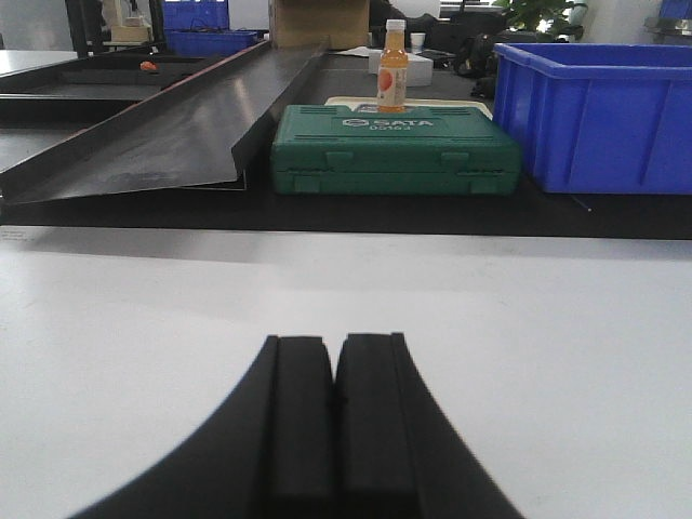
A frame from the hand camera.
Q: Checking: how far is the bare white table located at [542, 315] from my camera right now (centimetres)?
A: 54.6 centimeters
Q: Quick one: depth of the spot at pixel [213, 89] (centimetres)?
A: 146.5 centimeters
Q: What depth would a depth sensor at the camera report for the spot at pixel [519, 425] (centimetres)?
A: 40.5 centimeters
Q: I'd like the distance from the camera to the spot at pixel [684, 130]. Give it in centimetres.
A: 70.3 centimeters
